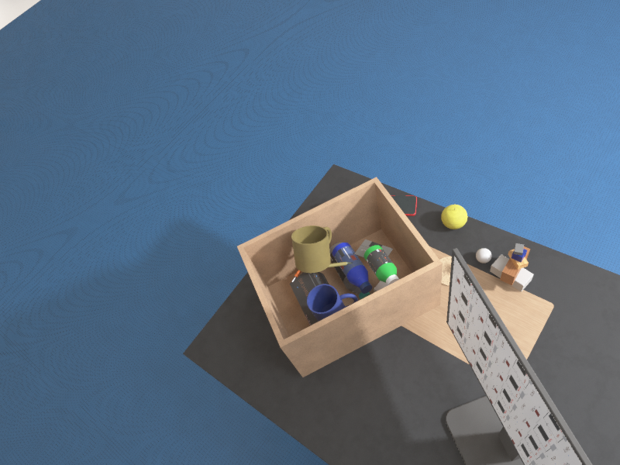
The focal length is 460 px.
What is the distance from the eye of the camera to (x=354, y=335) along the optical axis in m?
1.12

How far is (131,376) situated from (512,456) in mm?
1611

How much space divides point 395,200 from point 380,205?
0.17 m

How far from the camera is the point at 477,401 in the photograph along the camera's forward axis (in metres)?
1.05

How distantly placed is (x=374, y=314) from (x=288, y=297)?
0.31 metres

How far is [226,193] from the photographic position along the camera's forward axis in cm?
249.8

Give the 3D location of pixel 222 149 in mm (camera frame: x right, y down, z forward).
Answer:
(-507, -485, 2697)

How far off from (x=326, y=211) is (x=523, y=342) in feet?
1.88

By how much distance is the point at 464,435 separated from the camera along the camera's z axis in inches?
40.12

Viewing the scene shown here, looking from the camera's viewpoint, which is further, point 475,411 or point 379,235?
point 379,235

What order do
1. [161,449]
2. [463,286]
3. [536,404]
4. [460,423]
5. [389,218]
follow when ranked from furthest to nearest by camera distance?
[161,449] → [389,218] → [460,423] → [463,286] → [536,404]

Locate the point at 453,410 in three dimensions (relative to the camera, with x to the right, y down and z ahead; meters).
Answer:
(0.326, 0.403, 1.051)

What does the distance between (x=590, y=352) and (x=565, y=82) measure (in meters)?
1.86

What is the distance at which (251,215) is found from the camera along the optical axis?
2378 mm

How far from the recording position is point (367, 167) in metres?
2.39

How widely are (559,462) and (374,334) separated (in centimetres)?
54.6

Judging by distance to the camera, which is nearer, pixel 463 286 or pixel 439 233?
pixel 463 286

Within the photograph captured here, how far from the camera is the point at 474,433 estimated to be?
1017mm

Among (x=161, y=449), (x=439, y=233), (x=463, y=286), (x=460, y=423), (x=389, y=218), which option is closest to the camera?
(x=463, y=286)

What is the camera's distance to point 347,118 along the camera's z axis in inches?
103.09

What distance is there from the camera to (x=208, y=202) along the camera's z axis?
248.9 cm

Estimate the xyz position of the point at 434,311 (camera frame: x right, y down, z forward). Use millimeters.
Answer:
(322, 203, 1199)
